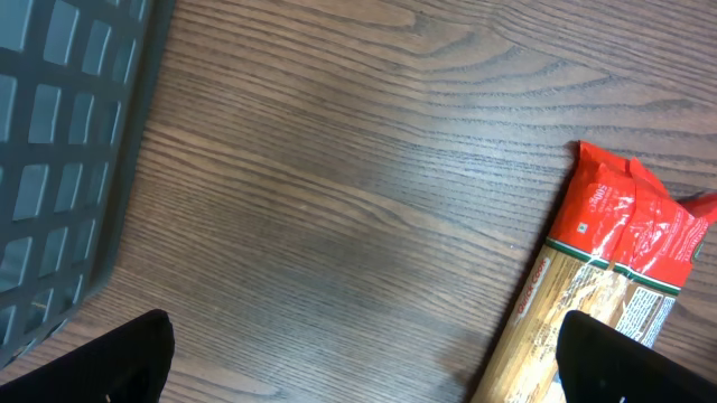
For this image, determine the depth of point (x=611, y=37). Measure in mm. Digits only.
233

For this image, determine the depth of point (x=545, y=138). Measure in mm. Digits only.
241

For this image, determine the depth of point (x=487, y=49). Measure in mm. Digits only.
238

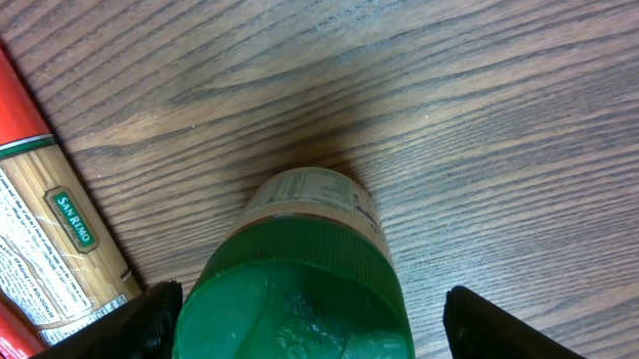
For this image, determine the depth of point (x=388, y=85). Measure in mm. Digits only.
147

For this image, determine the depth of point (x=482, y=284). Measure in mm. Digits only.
173

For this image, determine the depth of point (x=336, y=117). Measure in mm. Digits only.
151

